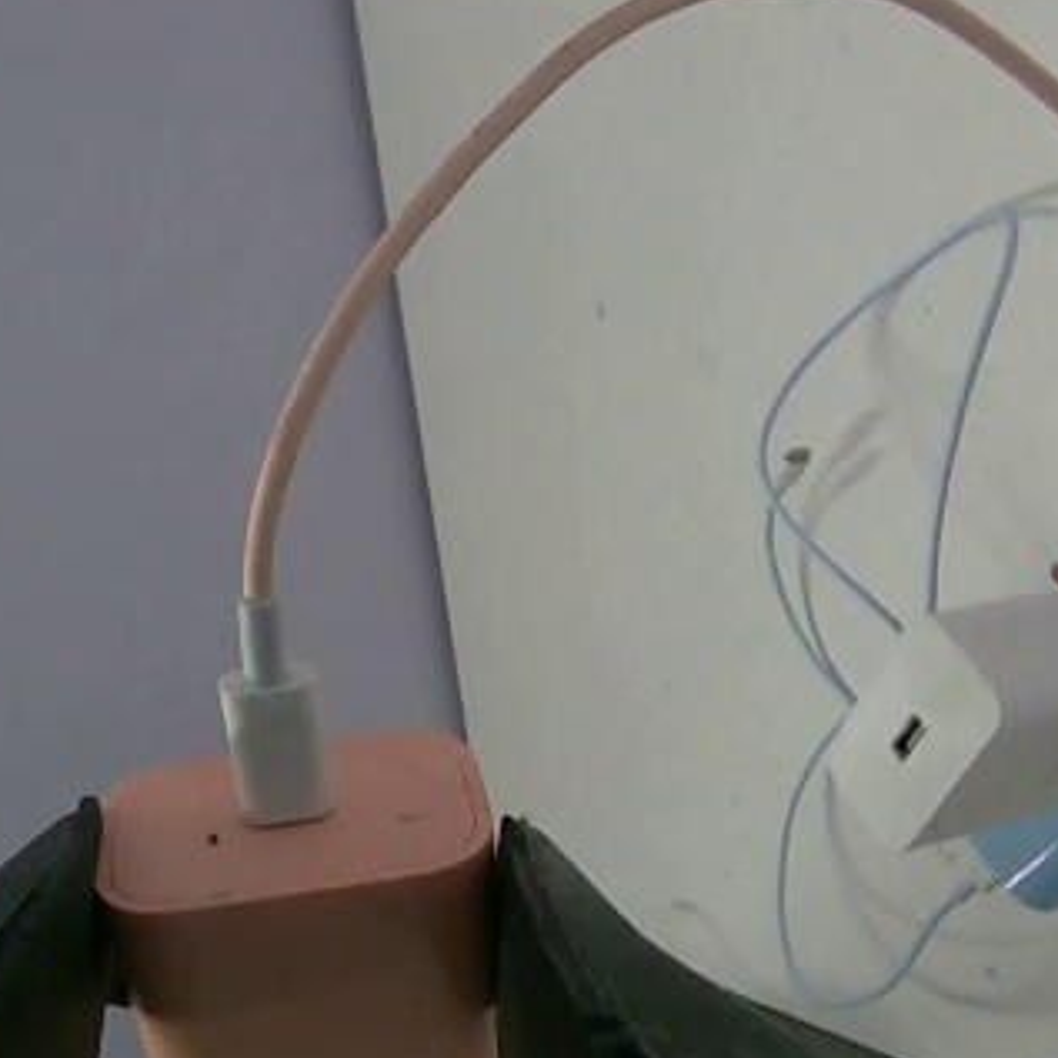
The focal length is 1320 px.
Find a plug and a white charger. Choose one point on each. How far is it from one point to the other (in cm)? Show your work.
Plug: pixel (298, 986), depth ≈ 13.9 cm
White charger: pixel (1009, 719), depth ≈ 26.1 cm
Difference across the image ≈ 14.0 cm
Depth difference = 26.1 - 13.9 = 12.2 cm
Distance = sqrt(difference across the image^2 + depth difference^2) = sqrt(14.0^2 + 12.2^2) = 18.6 cm
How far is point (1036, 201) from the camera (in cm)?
36.4
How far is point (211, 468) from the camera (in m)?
0.770
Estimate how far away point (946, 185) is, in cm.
39.2
